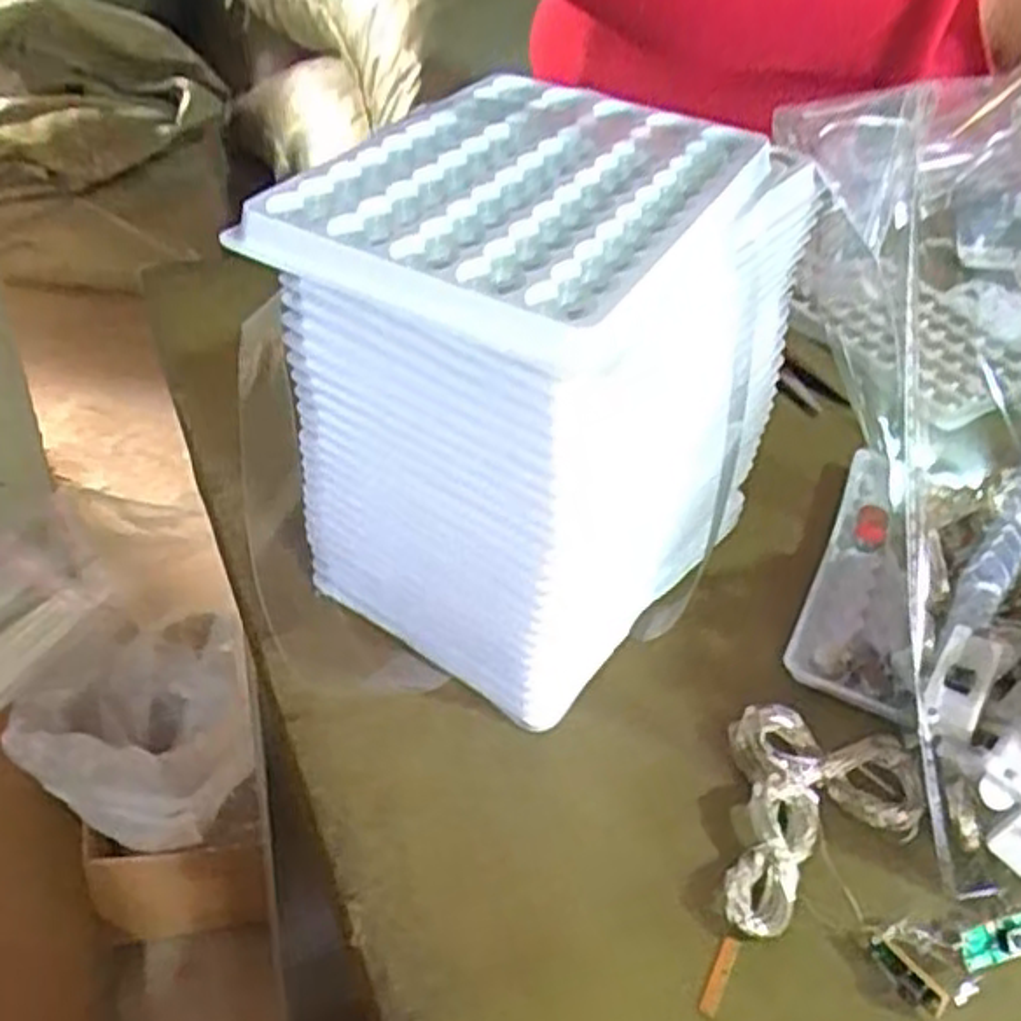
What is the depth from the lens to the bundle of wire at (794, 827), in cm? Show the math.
Opposite edges: (775, 704), (775, 938)
Real span parallel to the image plane ≈ 6.4 cm
Span in pixels = 938 - 704 = 234 px
Focal length ≈ 1040 px
Distance = focal length · real span / span in pixels = 1040 · 6.4 / 234 = 28.4 cm
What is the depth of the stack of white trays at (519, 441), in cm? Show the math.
Opposite edges: (527, 77), (527, 731)
Real span parallel to the image plane ≈ 19.6 cm
Span in pixels = 731 - 77 = 654 px
Distance = focal length · real span / span in pixels = 1040 · 19.6 / 654 = 31.2 cm
